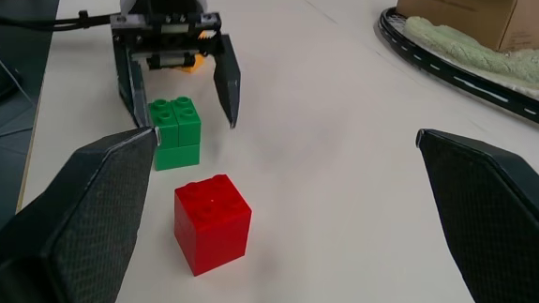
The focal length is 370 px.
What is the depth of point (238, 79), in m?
0.260
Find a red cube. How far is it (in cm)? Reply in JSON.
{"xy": [213, 215], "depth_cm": 18.0}
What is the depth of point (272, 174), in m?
0.258
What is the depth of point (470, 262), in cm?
7.5
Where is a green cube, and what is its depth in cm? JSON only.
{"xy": [178, 157], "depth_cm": 24.8}
